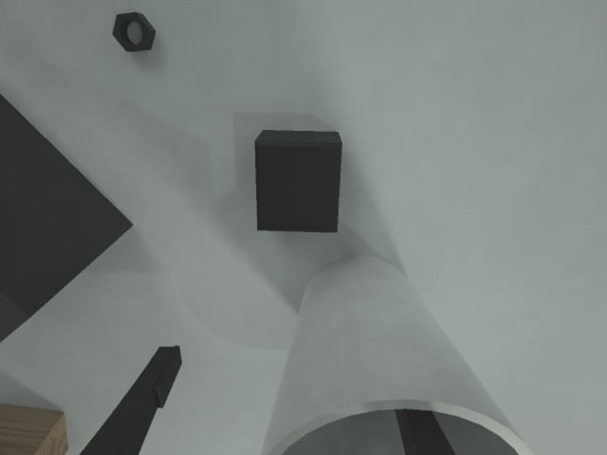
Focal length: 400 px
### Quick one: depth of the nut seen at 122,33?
152mm

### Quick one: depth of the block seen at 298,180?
148mm

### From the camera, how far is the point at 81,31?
156mm

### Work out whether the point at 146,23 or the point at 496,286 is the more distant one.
The point at 496,286

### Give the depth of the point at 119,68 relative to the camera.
161mm

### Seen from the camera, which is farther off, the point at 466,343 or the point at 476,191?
The point at 466,343

